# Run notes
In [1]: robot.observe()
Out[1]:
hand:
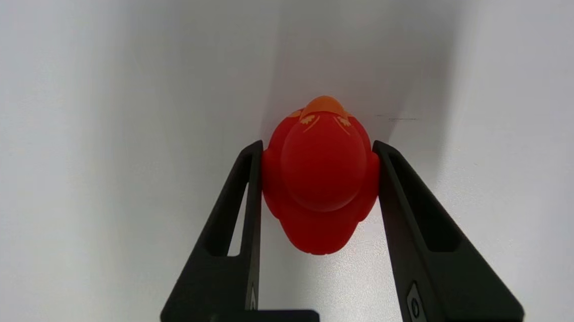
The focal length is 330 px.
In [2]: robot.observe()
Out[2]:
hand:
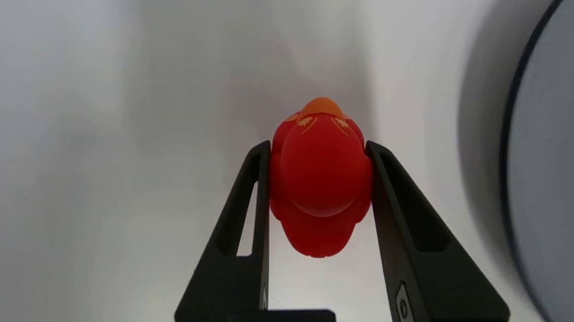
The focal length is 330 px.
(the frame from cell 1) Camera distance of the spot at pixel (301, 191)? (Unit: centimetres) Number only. 11.0
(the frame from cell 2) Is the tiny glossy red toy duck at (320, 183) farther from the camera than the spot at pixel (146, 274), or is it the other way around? spot at pixel (146, 274)
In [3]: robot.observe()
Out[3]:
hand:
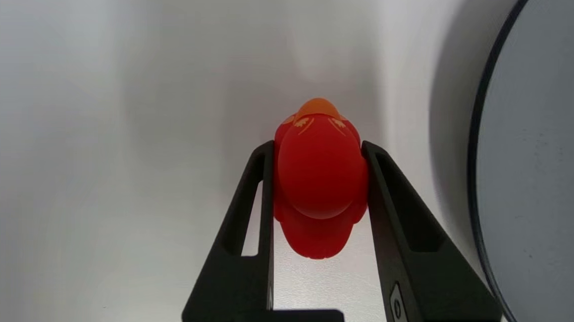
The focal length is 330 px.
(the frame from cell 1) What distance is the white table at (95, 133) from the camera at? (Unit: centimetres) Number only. 13.3
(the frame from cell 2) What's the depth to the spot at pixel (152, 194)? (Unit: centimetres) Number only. 14.5
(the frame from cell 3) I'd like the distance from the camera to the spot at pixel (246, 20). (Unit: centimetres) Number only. 14.1
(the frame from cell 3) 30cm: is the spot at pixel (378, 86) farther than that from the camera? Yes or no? no
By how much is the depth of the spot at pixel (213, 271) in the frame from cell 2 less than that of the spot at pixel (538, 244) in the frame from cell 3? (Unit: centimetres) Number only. 8.0
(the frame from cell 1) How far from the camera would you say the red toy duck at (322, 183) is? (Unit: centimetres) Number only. 10.8
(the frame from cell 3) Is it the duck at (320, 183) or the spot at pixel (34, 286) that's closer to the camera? duck at (320, 183)
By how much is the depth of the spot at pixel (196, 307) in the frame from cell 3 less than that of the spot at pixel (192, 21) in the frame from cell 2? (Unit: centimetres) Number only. 8.4
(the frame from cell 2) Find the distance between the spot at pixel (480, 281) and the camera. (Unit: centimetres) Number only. 6.4
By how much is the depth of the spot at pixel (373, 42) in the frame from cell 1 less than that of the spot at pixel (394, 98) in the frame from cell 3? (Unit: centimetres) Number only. 2.9
